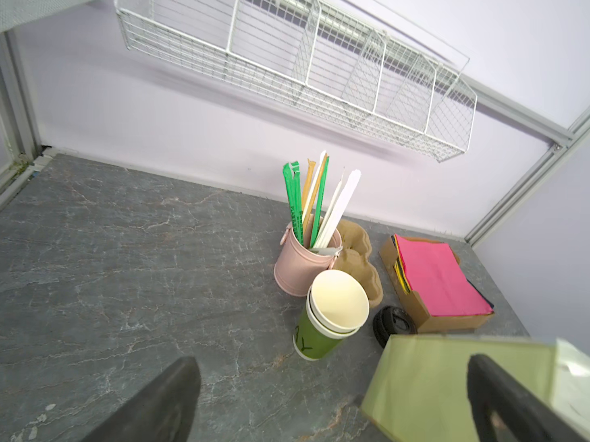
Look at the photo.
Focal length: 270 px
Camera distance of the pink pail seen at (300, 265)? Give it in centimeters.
46.4 cm.
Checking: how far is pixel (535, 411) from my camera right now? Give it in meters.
0.060 m.
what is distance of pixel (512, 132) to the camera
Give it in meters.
0.654 m.
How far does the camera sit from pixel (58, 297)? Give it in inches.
15.8 in.
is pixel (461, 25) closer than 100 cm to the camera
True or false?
True.
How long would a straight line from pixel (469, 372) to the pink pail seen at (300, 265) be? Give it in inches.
15.0 in.
